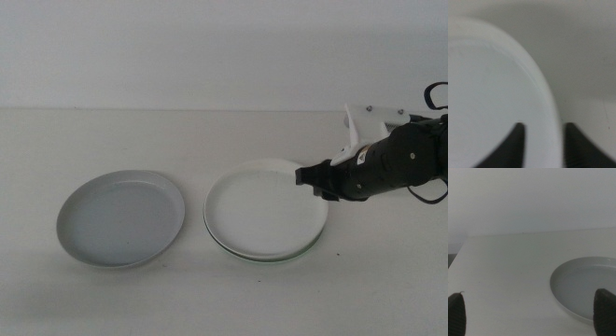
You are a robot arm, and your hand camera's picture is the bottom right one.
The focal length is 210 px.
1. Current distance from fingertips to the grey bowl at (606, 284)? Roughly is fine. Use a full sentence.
The separation between the fingertips and the grey bowl at (606, 284) measures 12 inches.
